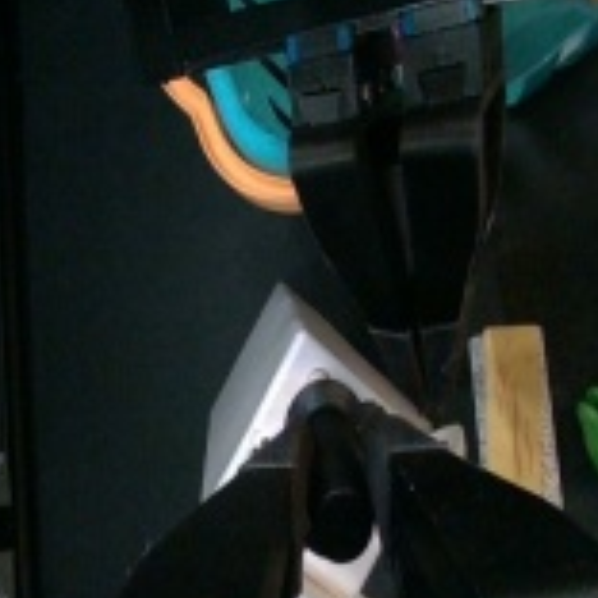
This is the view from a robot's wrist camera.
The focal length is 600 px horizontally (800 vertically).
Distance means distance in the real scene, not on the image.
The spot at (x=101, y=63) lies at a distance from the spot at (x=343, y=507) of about 15.7 in.
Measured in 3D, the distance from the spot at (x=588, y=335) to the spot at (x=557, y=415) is 1.4 in.
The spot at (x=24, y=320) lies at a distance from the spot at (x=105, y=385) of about 3.2 in.
